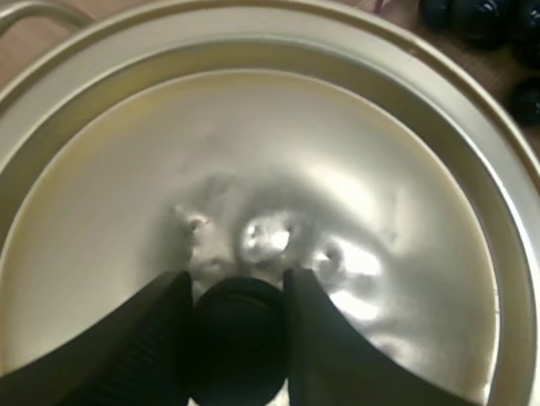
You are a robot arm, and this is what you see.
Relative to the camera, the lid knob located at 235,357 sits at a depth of 11.8cm.
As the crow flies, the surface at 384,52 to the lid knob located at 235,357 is 9.0cm.
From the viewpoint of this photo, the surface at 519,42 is 20.3cm away.
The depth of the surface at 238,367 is 11.7cm.
